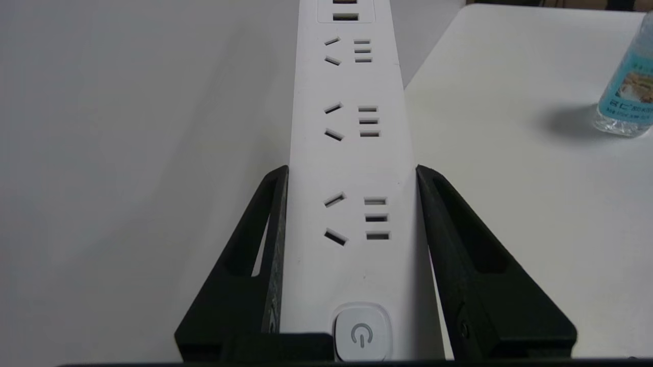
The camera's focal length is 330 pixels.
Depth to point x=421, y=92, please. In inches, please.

20.8 inches

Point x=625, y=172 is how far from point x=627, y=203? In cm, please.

4.2 centimetres

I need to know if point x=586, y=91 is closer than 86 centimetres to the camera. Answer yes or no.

yes

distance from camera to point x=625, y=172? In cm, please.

37.7 centimetres

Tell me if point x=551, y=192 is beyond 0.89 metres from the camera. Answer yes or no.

no

